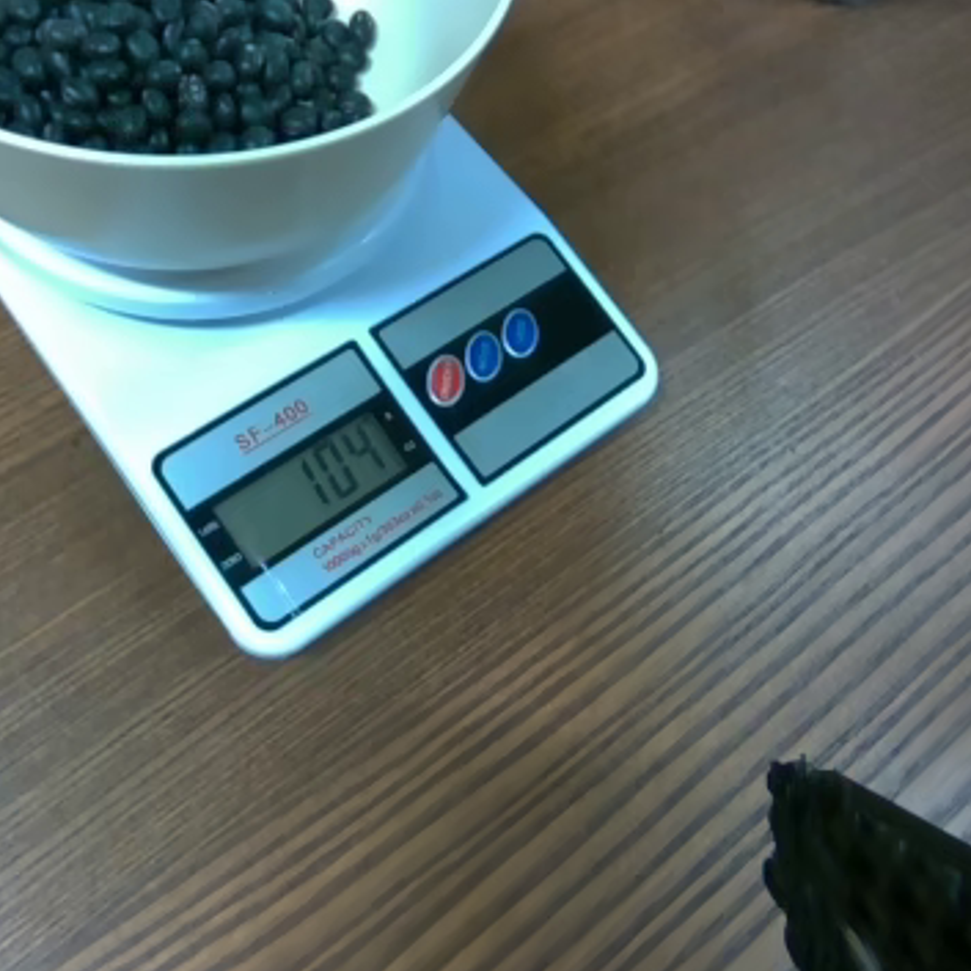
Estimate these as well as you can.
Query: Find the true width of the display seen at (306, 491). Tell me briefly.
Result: For the display seen at (306, 491), the width is 0.8 in.
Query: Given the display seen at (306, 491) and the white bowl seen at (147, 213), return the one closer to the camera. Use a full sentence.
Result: Of the display seen at (306, 491) and the white bowl seen at (147, 213), the shallower in depth is the white bowl.
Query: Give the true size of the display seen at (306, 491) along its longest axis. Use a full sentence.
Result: In real life, the display seen at (306, 491) is about 2.0 in long.
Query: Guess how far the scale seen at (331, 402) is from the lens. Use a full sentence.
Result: From the lens, the scale seen at (331, 402) is about 9.7 in away.
